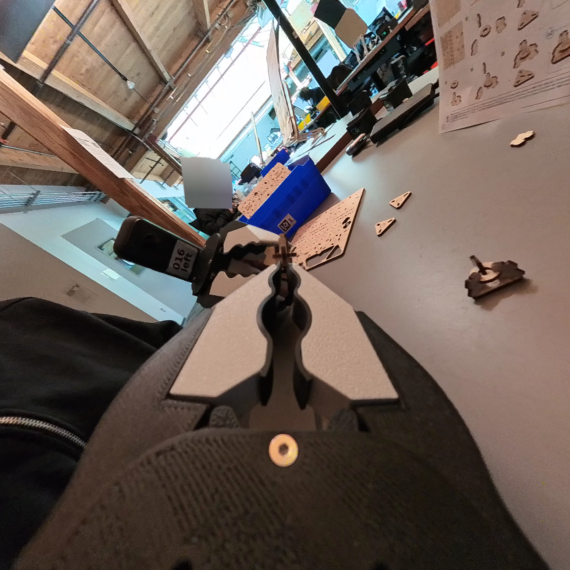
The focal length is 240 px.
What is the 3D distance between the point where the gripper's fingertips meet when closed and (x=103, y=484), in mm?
123

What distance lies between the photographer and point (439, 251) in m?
0.221

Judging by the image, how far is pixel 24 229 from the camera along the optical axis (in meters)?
3.068

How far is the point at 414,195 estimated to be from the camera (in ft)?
1.016

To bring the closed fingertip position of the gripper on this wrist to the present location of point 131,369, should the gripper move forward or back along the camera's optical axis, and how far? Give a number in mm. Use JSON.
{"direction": "forward", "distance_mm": 154}

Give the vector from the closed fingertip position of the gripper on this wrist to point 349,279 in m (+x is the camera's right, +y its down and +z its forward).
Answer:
(0.080, 0.007, 0.143)

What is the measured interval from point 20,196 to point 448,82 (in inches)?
193.26

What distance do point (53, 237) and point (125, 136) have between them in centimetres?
281.2

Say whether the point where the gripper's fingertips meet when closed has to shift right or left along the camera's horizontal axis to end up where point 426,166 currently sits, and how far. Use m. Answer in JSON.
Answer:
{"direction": "right", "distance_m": 0.199}

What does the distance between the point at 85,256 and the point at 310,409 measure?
14.785 feet

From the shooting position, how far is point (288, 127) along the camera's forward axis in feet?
3.977

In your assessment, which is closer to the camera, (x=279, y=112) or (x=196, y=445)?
(x=196, y=445)

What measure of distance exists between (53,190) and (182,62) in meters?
3.478

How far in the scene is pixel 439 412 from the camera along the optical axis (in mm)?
61

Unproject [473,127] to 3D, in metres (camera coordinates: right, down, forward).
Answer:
(0.247, -0.207, 0.314)

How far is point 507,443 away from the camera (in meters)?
0.114

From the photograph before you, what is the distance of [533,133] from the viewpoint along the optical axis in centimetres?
22.7

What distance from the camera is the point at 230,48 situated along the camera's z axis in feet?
16.323

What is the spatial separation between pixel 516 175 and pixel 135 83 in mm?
6041

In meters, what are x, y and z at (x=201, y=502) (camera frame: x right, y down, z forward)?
(-0.015, 0.039, 0.043)

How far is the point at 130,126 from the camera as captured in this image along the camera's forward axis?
4.604 meters

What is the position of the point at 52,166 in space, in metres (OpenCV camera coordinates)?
(-3.440, -1.750, 3.537)

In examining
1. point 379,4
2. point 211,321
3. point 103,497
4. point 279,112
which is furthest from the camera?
point 379,4

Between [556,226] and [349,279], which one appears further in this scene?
[349,279]

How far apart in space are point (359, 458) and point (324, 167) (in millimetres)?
899

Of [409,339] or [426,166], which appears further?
[426,166]

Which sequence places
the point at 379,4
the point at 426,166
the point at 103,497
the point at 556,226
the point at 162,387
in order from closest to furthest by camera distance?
the point at 103,497
the point at 162,387
the point at 556,226
the point at 426,166
the point at 379,4
